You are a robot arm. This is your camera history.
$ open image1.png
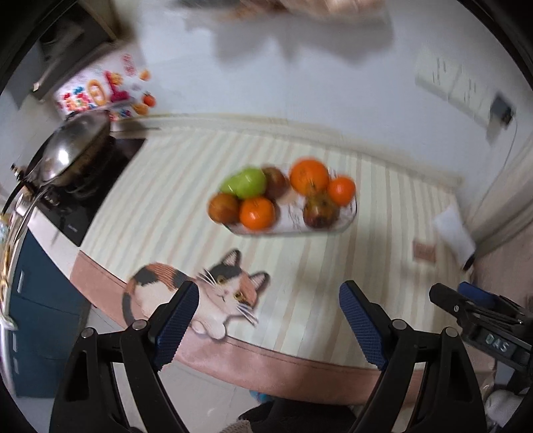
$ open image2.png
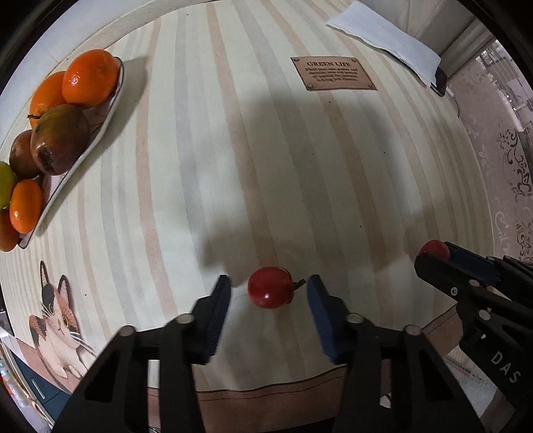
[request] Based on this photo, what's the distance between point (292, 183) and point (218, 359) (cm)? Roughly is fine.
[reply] ~14 cm
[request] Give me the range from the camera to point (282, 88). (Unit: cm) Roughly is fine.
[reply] ~14 cm
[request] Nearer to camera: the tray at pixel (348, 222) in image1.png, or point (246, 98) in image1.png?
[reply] the tray at pixel (348, 222) in image1.png
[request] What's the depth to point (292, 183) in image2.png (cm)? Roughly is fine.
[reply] ~13 cm
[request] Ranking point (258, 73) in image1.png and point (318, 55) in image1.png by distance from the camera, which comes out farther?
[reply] point (258, 73) in image1.png
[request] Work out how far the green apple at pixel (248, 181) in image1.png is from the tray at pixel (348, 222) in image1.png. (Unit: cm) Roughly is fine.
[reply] ~20 cm
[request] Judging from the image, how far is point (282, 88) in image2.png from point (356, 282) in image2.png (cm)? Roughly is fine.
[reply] ~16 cm
